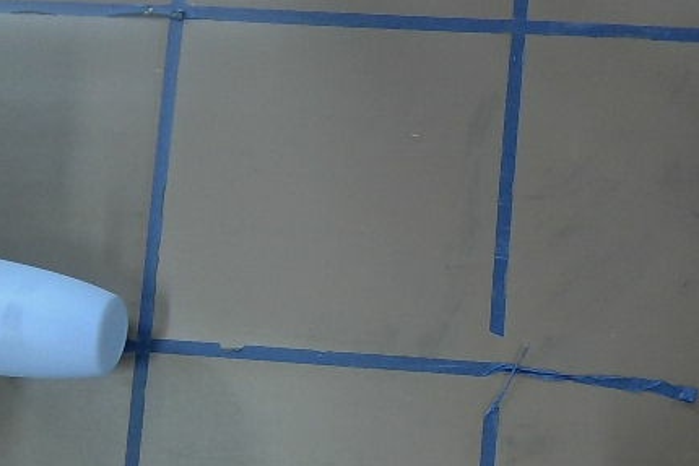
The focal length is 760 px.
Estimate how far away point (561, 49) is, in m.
0.519
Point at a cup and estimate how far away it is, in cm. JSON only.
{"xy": [39, 323], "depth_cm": 46.5}
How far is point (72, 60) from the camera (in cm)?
54.0
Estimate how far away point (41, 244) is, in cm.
53.6
